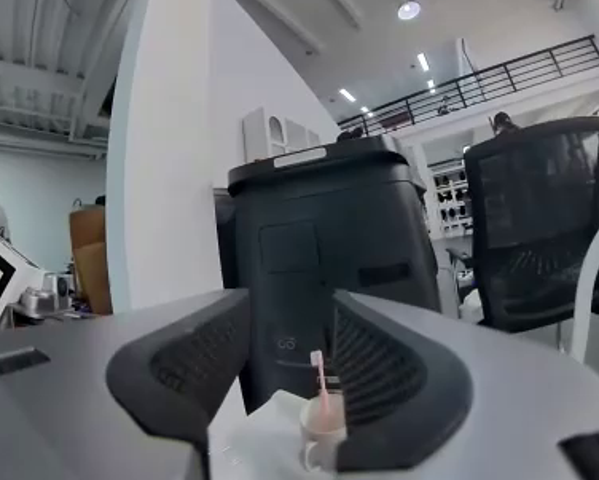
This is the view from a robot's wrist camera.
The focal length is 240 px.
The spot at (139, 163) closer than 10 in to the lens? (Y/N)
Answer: N
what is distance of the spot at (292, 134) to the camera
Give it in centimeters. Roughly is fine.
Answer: roughly 214 cm
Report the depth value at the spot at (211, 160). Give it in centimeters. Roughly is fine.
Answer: roughly 63 cm
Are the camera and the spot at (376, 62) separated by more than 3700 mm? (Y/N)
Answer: Y
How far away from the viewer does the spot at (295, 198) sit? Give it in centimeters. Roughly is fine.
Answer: roughly 61 cm
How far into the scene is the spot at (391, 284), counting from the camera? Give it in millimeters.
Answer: roughly 565 mm
